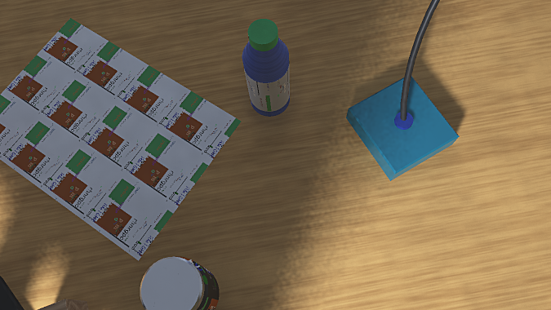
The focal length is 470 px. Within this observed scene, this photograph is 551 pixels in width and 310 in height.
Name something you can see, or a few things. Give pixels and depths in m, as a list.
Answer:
- bottle [267, 68]: 0.500 m
- jar [179, 291]: 0.442 m

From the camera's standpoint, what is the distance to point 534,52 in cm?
62.1

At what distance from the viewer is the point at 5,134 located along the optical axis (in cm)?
61.1

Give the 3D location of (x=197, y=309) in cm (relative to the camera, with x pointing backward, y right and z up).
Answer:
(-45.3, -7.5, -14.8)

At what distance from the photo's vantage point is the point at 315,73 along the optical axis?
0.623m

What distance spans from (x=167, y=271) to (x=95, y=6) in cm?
42.2

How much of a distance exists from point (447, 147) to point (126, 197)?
39.5 centimetres

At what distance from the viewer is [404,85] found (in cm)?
52.7

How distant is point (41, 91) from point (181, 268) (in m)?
0.347

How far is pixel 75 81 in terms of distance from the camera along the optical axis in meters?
0.633

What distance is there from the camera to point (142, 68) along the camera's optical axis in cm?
63.6

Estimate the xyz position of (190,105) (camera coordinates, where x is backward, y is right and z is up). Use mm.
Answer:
(-614, -110, 64)

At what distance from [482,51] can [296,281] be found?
38.1cm

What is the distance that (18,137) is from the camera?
0.609 meters

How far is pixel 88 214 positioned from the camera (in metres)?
0.571
